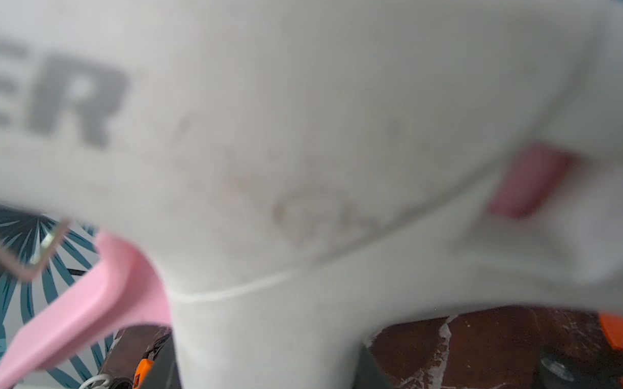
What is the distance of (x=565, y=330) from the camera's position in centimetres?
28.1

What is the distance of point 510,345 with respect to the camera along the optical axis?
294mm

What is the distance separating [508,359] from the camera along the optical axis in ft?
0.952

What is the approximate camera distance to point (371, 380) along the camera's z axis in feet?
0.258

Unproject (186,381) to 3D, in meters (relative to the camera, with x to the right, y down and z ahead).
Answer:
(-0.025, 0.033, 0.068)

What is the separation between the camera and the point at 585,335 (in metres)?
0.273

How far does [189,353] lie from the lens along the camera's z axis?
0.209 ft

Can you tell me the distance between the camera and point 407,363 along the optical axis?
1.078 feet

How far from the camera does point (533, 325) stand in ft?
0.962

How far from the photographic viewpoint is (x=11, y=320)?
0.607 m
